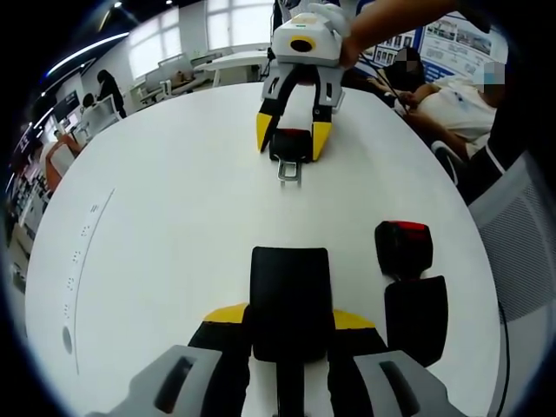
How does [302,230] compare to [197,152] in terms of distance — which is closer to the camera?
[302,230]

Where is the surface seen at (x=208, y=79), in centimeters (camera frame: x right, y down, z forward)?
(-100.2, -186.6, 167.3)

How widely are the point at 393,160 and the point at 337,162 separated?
103 millimetres

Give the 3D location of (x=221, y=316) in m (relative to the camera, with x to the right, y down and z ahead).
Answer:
(-0.037, 0.052, 0.091)

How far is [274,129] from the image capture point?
221 mm

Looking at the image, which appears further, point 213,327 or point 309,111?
point 309,111

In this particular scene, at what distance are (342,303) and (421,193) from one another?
195mm

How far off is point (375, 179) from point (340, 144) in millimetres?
80

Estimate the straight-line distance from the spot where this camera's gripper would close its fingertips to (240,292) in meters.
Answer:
0.044

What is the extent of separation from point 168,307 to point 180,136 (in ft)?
0.908

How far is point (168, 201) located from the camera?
0.180 meters

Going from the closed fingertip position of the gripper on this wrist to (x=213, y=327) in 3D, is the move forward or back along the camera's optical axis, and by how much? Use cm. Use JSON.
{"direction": "back", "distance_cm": 3.7}

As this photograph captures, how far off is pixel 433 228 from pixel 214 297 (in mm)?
246

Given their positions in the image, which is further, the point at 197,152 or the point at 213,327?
the point at 197,152

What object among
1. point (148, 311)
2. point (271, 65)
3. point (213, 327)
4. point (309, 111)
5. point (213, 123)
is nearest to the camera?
point (213, 327)

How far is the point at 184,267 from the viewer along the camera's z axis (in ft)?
0.464

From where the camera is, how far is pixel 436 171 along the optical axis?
242mm

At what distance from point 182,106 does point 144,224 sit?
382 millimetres

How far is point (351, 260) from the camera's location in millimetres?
153

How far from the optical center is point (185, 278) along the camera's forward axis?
0.446 feet

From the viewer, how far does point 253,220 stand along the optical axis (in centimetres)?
17.1

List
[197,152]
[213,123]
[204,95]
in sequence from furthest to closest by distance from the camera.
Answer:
[204,95]
[213,123]
[197,152]

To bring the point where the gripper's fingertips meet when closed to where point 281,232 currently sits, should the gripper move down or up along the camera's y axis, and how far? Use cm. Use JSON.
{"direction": "up", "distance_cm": 5.2}

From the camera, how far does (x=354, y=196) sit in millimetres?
193

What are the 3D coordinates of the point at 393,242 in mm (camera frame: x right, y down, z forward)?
(87, 15, 130)

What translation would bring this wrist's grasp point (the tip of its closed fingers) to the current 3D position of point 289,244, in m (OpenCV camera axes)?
(0.000, -0.041, 0.043)

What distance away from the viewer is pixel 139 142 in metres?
0.263
